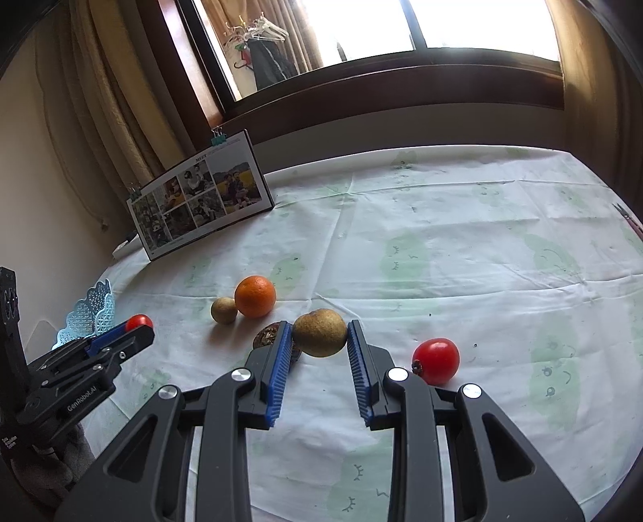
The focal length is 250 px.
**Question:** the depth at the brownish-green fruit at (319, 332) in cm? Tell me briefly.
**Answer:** Roughly 11.3 cm from the viewpoint.

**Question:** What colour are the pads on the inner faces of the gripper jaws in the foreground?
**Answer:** The pads are blue.

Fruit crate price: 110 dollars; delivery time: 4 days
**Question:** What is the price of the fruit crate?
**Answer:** 110 dollars

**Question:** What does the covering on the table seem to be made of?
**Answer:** It seems to be made of thin plastic or fabric.

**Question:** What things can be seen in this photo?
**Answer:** Gripper jaws, small fruits, tablecloth, photo board, window, curtains

